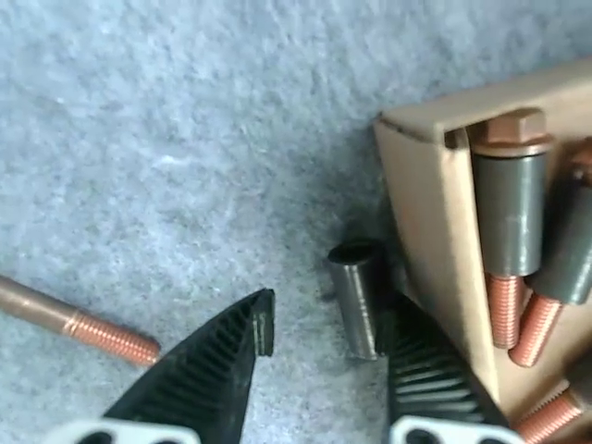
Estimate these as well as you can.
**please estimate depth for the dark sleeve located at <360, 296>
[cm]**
11.1 centimetres.

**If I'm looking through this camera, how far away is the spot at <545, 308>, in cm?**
11.6 centimetres.

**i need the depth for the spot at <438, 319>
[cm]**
10.3 centimetres.

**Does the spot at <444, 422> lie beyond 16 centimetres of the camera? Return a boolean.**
False

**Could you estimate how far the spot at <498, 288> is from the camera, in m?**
0.112 metres.

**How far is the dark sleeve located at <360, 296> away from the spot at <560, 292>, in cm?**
5.2 centimetres.

